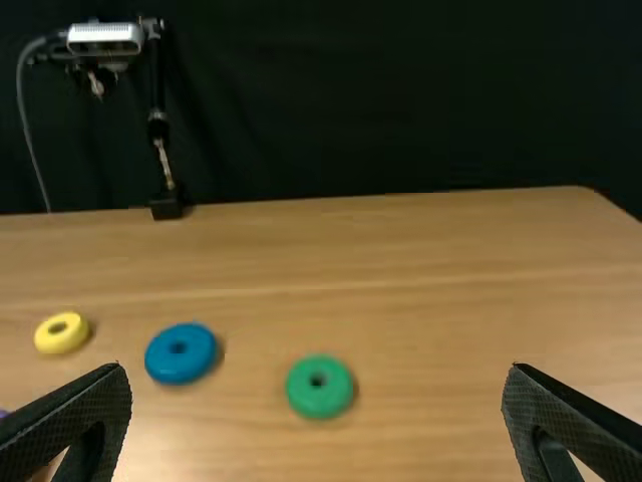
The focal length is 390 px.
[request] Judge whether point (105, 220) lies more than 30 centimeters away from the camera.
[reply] yep
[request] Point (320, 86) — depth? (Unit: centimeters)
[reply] 67.7 centimeters
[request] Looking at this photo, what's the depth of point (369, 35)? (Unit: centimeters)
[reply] 63.2 centimeters
